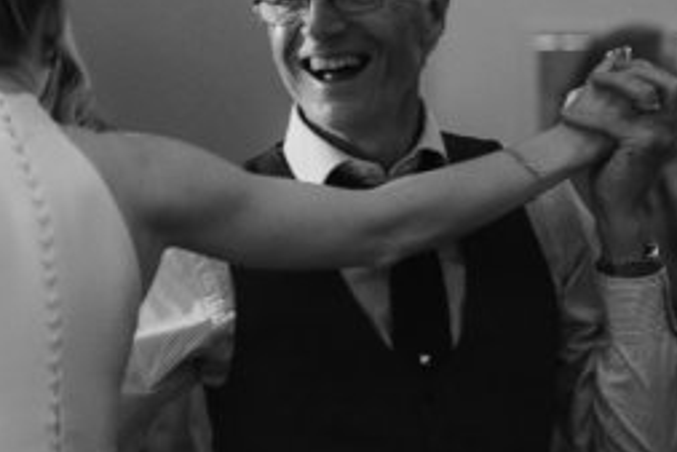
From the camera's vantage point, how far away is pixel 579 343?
2617 mm

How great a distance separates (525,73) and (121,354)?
302 cm

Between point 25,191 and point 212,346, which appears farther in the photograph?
point 212,346

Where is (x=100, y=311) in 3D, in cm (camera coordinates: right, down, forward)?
(-20, 7, 201)

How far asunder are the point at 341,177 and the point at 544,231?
9.3 inches

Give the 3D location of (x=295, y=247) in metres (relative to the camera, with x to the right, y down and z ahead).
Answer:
(-0.04, 0.02, 2.16)

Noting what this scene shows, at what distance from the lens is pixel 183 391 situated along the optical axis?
256cm

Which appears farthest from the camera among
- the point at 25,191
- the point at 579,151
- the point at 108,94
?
the point at 108,94

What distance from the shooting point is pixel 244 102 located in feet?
15.8

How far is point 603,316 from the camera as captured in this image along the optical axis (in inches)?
102

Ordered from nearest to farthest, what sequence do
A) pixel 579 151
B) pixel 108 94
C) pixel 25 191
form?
1. pixel 25 191
2. pixel 579 151
3. pixel 108 94

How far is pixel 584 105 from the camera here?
96.4 inches

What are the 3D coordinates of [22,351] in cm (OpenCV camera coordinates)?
(-26, 11, 198)

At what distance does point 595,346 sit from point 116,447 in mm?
610

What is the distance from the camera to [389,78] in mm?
2637

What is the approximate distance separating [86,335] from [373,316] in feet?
1.90

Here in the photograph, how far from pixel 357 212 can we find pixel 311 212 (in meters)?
0.05

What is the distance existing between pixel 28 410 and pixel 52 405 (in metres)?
0.02

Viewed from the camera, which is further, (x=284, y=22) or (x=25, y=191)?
(x=284, y=22)

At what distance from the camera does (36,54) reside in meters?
2.09

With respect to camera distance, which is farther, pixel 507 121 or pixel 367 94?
pixel 507 121

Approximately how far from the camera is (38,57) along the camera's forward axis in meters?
2.11

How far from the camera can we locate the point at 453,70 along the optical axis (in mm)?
4965
